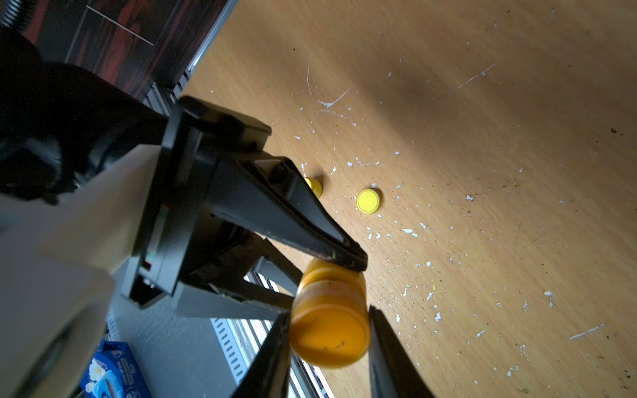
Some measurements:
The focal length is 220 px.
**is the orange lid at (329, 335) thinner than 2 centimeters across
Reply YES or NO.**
NO.

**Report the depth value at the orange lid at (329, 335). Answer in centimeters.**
8.2 centimeters.

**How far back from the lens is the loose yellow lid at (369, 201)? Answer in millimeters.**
312 millimeters.

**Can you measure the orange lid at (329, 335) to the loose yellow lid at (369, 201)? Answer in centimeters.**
24.3 centimeters.

